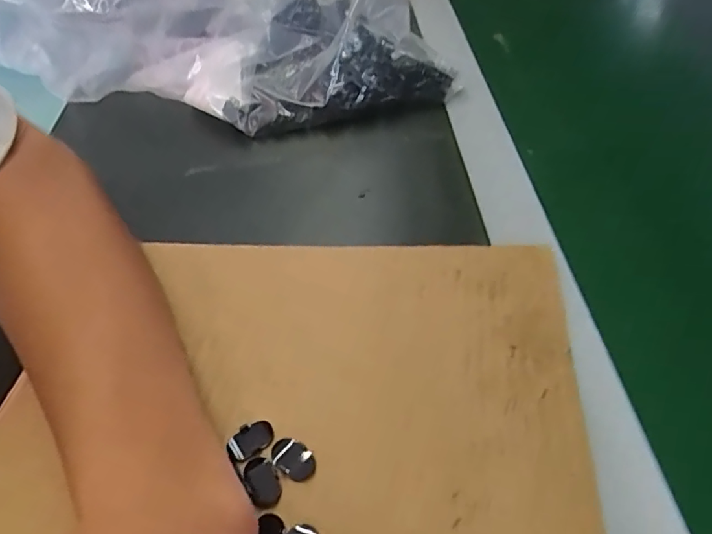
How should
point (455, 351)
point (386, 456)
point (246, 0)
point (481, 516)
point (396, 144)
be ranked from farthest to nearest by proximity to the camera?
point (246, 0)
point (396, 144)
point (455, 351)
point (386, 456)
point (481, 516)

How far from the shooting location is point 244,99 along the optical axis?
38.6cm

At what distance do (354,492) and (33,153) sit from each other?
22.4 cm

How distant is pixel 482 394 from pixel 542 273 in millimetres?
78

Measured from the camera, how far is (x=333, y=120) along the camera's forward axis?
0.38 m

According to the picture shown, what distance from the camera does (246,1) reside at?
0.46m

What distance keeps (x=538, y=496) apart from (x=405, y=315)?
0.352ft

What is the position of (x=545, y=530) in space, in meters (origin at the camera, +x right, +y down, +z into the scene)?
(0.071, 0.099, 0.187)

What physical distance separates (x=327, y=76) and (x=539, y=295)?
22.0 centimetres

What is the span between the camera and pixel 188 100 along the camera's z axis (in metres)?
0.40

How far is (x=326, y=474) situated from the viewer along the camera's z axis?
219 mm

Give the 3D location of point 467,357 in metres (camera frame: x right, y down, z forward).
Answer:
(0.054, 0.044, 0.245)

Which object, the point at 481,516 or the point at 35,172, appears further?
the point at 35,172

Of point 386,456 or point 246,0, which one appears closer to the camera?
point 386,456

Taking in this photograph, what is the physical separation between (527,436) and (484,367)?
38 mm

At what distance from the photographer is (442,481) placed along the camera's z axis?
20.9 cm

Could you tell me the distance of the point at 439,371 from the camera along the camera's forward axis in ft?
0.81

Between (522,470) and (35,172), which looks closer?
(522,470)

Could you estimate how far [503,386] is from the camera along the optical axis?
23.1 centimetres

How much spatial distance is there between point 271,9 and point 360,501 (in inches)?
15.70

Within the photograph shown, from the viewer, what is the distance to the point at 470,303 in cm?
26.0

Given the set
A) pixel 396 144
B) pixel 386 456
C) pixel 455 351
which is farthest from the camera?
pixel 396 144

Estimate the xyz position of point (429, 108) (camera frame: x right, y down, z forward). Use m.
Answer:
(0.056, -0.120, 0.385)
